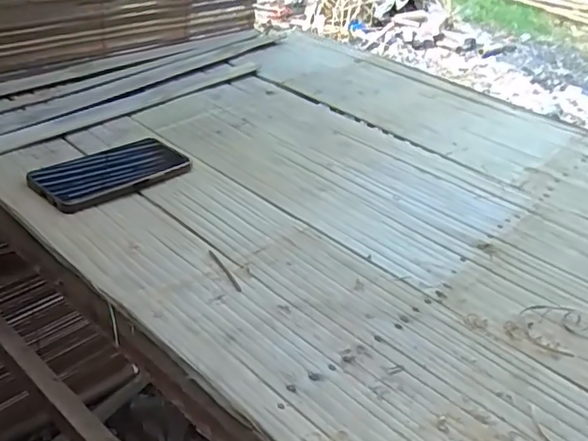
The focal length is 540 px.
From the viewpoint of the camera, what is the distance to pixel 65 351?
1.108m

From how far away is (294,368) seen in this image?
1.272ft

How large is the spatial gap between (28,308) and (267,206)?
63.3cm

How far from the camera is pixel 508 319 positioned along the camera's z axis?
47.8 cm

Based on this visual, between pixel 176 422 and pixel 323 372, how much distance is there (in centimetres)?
95.7

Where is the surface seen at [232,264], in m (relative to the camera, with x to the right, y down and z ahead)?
(-0.057, 0.041, 0.485)

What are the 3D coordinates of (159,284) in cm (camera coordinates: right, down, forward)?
(-11.4, 5.5, 44.1)

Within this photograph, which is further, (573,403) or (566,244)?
(566,244)

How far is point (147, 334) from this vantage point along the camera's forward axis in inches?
15.62

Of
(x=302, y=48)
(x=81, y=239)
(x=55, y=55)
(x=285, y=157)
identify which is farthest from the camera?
(x=302, y=48)

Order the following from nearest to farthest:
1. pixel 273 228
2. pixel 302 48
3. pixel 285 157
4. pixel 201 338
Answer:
pixel 201 338 → pixel 273 228 → pixel 285 157 → pixel 302 48

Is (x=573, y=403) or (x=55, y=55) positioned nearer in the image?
(x=573, y=403)

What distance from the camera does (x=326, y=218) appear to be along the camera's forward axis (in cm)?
58.1

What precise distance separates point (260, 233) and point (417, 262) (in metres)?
0.154

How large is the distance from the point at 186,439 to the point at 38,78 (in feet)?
2.856

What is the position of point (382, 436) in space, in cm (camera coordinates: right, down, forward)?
(5.8, 14.3, 35.2)

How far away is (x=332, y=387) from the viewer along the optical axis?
38.1cm

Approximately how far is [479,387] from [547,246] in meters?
0.239

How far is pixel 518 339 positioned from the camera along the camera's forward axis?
459 millimetres

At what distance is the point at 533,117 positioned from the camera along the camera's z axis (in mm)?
901

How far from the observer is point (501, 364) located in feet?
1.420

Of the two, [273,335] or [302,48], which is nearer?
[273,335]

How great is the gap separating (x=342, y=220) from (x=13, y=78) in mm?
504
